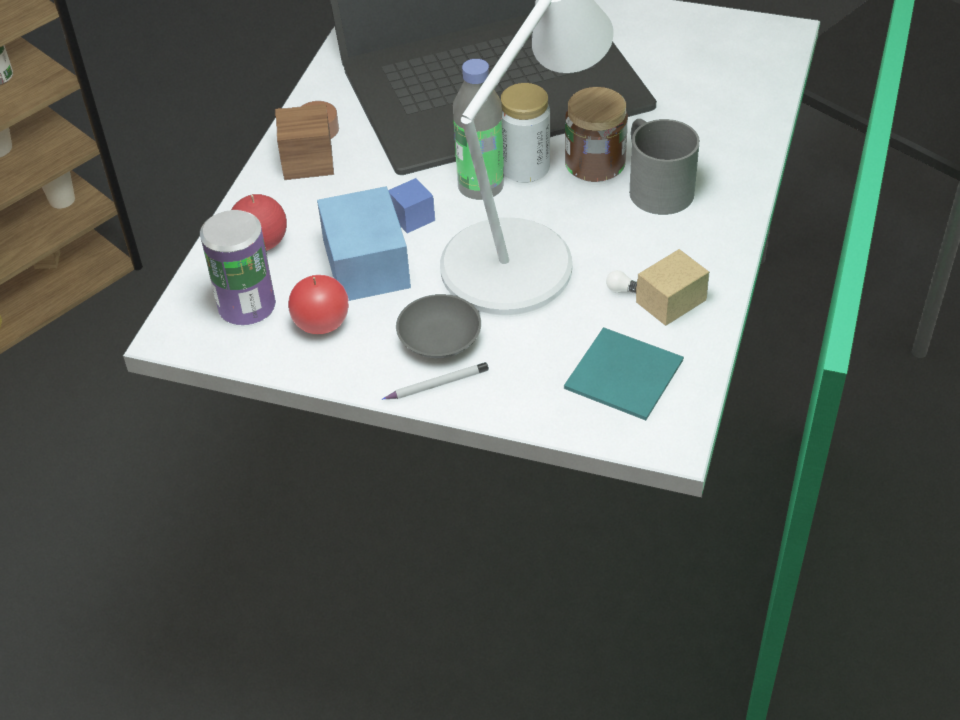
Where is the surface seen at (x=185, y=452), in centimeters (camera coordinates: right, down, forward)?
(-54.0, 17.0, 260.0)

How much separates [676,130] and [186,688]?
3.979 feet

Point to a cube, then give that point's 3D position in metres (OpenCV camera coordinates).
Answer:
[304,142], at (-0.214, -0.265, 1.726)

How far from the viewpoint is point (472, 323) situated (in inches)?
61.82

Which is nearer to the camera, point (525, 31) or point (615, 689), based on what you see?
point (525, 31)

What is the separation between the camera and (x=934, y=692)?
87.45 inches

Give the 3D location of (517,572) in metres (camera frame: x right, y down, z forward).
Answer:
(0.063, 0.359, 2.399)

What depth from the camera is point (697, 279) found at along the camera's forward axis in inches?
61.32

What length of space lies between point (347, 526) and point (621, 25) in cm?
100.6

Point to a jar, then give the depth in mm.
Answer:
[596,134], 1684 mm

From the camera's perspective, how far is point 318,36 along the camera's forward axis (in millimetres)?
3472

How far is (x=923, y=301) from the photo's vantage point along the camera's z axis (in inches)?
110.03

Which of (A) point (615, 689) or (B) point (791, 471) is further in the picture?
(B) point (791, 471)

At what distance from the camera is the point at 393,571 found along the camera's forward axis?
2.41 meters

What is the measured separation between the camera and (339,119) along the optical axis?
1.84 m

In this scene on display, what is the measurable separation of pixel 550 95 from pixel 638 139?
199mm

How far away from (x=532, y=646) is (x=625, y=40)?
0.98 metres

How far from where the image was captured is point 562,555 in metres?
2.42

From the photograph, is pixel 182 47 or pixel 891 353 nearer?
pixel 891 353
